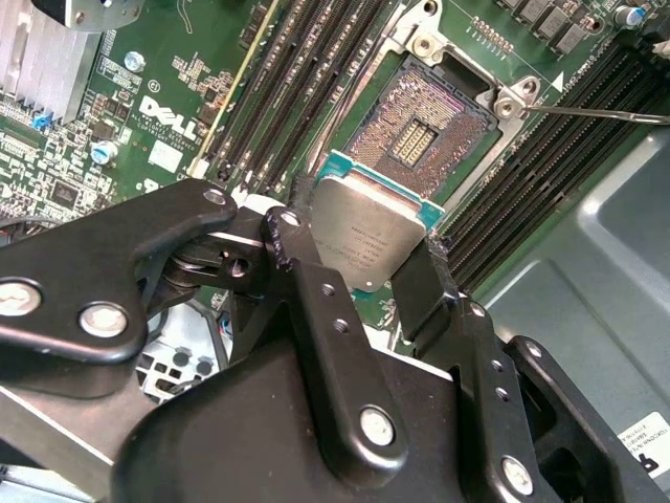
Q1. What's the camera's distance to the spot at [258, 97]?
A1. Approximately 7.1 inches

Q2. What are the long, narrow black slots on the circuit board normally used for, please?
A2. They are normally used to hold a computer's memory modules.

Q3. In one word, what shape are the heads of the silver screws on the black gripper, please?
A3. Round

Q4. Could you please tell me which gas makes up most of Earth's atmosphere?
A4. Nitrogen gas

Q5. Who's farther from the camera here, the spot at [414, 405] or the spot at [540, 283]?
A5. The spot at [540, 283]

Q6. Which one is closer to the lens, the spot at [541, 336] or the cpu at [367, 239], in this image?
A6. The cpu at [367, 239]

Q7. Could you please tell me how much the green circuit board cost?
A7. Can't tell from the photo.

